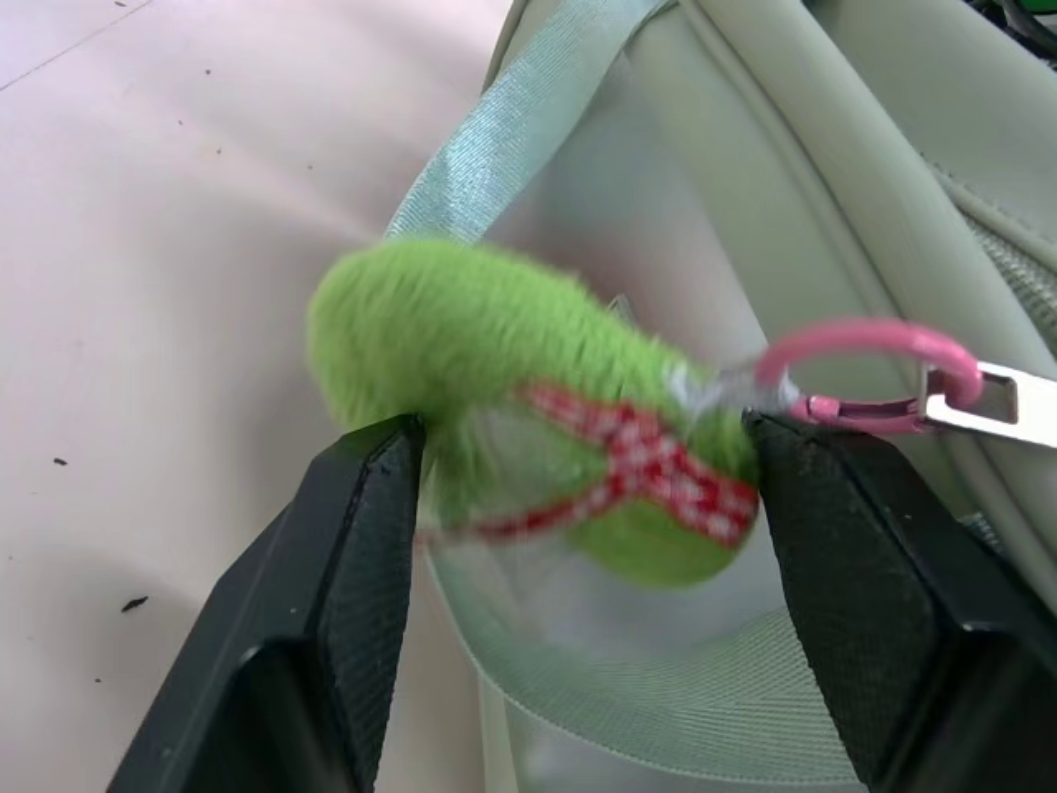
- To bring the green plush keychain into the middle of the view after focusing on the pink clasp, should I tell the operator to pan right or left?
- left
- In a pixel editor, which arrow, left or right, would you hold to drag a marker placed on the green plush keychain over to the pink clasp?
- right
